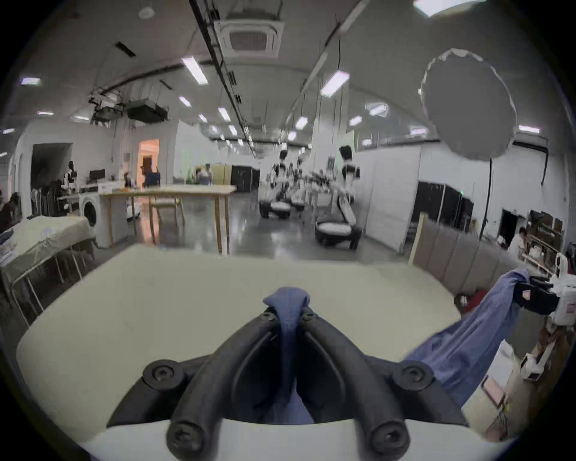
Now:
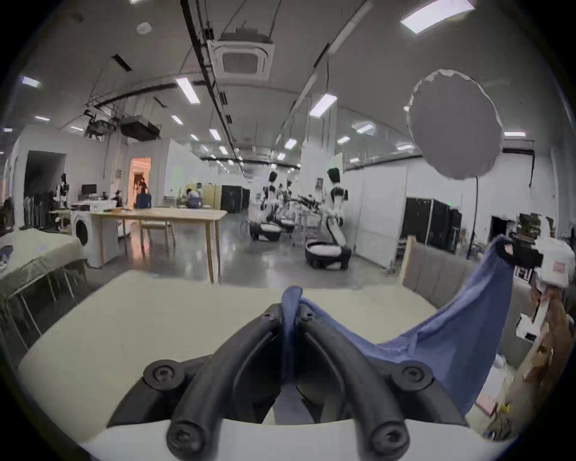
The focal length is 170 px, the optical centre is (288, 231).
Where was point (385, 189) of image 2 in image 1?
[397, 170]
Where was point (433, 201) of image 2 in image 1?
[445, 186]
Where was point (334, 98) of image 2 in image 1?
[346, 77]
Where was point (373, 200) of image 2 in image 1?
[385, 181]
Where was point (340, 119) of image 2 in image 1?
[352, 98]
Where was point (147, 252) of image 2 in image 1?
[157, 231]
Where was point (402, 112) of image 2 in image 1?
[416, 95]
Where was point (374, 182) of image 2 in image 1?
[387, 163]
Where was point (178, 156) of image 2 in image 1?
[186, 137]
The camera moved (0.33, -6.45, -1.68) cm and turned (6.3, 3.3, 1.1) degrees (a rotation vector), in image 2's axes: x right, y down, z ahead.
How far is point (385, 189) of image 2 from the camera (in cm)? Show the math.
Same point in image 1: (397, 170)
Lens distortion: too large to triangulate
Estimated depth ≈ 259.5 cm
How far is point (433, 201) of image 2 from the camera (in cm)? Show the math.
Same point in image 1: (445, 186)
Lens distortion: too large to triangulate
Estimated depth ≈ 292.1 cm
